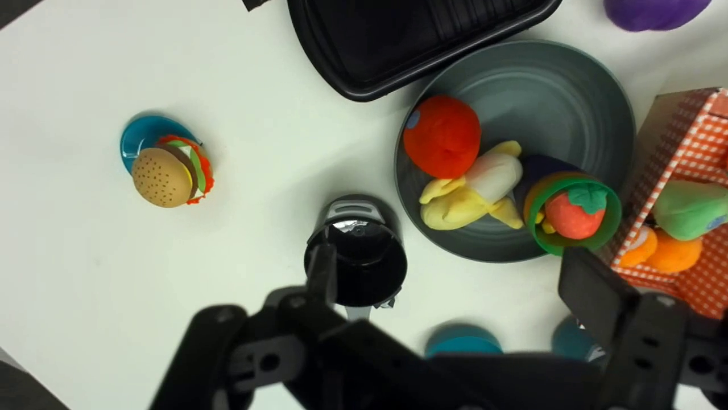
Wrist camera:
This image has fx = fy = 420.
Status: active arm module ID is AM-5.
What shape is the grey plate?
Round.
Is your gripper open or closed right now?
It is open.
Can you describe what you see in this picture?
A white tabletop seen from above holds a toy burger, a dark pot-like container, a black tray, a grey plate with soft toy food and a cup on it, and a red-and-white checkered box of plush items, with your gripper in the foreground.
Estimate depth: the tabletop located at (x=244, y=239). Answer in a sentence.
It's 53.9 centimeters away.
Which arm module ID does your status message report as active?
The active arm module ID is AM-5.
